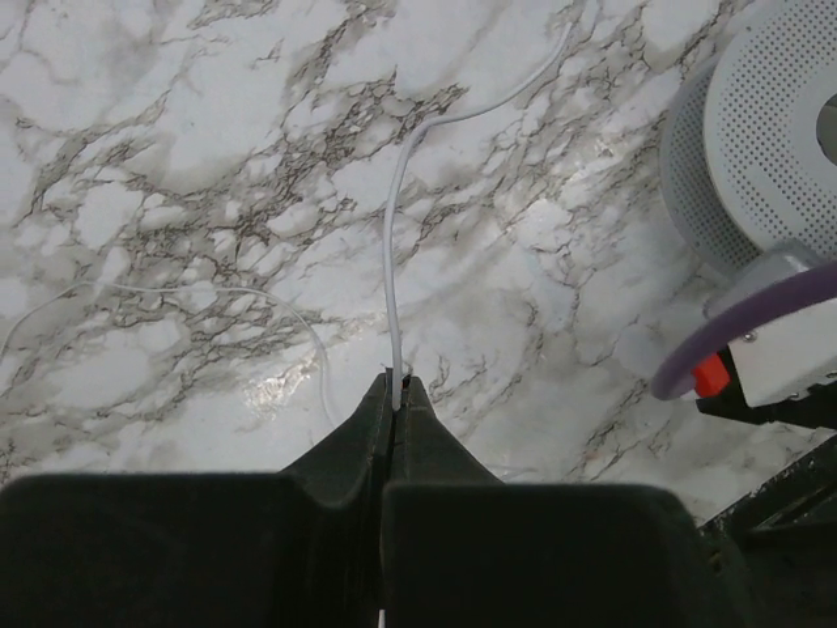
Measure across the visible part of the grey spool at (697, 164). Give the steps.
Actual size ~ 14.7 cm
Edge pixels: (681, 86), (721, 273)
Size in pixels = sqrt((721 - 681)**2 + (273 - 86)**2) = 191 px
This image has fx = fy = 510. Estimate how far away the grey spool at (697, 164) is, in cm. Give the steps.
Depth = focal length * actual size / size in pixels = 510 * 14.7 / 191 = 39.3 cm
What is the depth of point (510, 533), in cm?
3.2
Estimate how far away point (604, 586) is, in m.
0.030
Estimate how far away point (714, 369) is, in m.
0.212
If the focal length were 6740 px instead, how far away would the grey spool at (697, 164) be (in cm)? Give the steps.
Depth = focal length * actual size / size in pixels = 6740 * 14.7 / 191 = 518.7 cm
